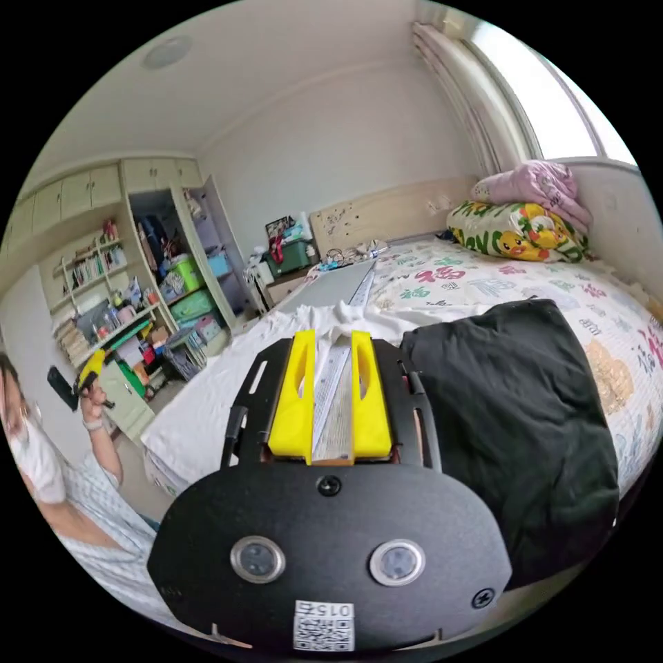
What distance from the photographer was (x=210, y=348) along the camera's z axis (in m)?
2.458

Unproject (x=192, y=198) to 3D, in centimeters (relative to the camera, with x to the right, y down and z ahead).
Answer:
(-234.9, -231.8, 224.2)

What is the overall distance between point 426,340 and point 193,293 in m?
3.085

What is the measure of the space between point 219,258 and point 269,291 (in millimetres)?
1437

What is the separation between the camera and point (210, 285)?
247.7 centimetres

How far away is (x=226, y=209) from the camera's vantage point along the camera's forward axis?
2.499 m

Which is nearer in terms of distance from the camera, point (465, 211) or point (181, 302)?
point (465, 211)

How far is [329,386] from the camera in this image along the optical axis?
18.21 inches

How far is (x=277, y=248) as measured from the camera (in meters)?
2.294

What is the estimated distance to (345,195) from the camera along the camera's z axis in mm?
2123

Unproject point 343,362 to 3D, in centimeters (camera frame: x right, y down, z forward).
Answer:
(2.6, 6.6, 52.1)

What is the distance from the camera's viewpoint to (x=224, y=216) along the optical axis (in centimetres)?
254.2

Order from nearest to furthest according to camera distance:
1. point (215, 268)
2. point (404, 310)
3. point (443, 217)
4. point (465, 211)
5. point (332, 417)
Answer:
point (332, 417) < point (404, 310) < point (465, 211) < point (443, 217) < point (215, 268)

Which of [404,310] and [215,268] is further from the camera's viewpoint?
[215,268]

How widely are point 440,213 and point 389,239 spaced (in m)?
0.741

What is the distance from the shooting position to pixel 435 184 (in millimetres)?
1740

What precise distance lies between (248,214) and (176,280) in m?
1.450

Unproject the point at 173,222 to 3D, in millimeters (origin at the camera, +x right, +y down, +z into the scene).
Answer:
(-2513, -1815, 2114)

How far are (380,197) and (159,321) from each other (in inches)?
128.19

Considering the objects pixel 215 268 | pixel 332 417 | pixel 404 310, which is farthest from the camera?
pixel 215 268

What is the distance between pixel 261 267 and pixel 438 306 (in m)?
2.379

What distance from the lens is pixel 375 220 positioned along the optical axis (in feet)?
7.055
